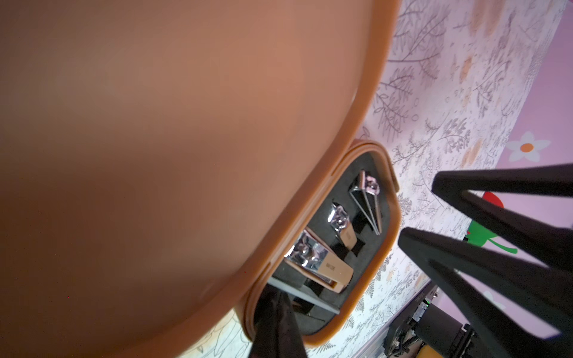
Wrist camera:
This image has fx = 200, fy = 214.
Find the real distance, not the image one, between pixel (480, 263) and pixel (429, 152). I need it in millimetres. Answer in a sentence. -> A string stretched from pixel (480, 263) to pixel (429, 152) would measure 120 mm.
Does pixel (243, 277) sit beyond the 100 mm mark from the camera? True or false? -> False
distance from pixel (455, 61) to pixel (513, 77) in millimetres? Tell me briefly. -> Pixel (455, 61) and pixel (513, 77) sit about 212 mm from each other.
how far pixel (492, 50) from pixel (444, 205)
I need it in millimetres. Tell me briefly. -> distance from pixel (492, 50) to pixel (444, 205) is roughly 168 mm
Please tell me the depth of pixel (444, 205) as seen from the camera. I need it in millimetres. Tell me briefly. -> The camera sees pixel (444, 205) at a depth of 270 mm.
